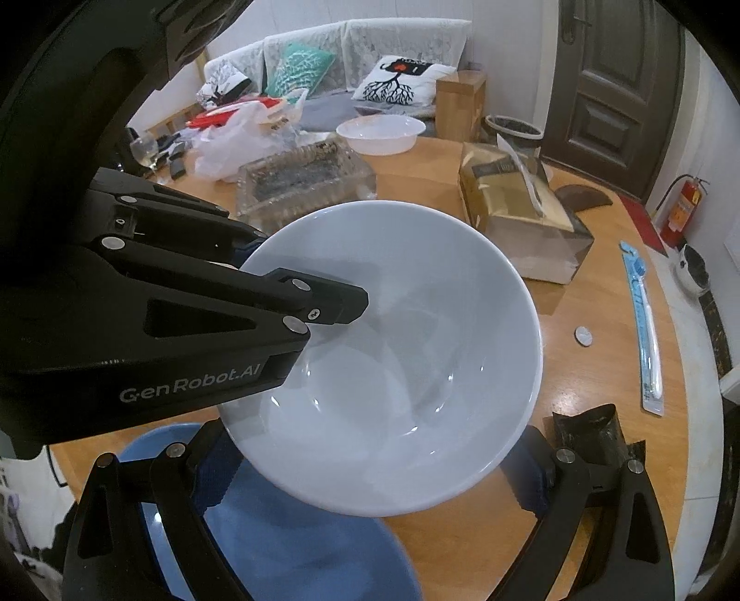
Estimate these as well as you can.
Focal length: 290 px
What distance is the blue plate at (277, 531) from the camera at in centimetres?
From the lens, the blue plate at (277, 531) is about 12.1 cm away.
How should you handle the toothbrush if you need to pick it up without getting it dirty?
Grip it by its packaging or handle and keep away from the bristles.
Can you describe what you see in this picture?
Black gripper arms hold a white bowl above a cluttered wooden table, with a blue dish below and a sofa with cushions and a dark door in the background.
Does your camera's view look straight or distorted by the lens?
Distorted, with a wide fisheye look
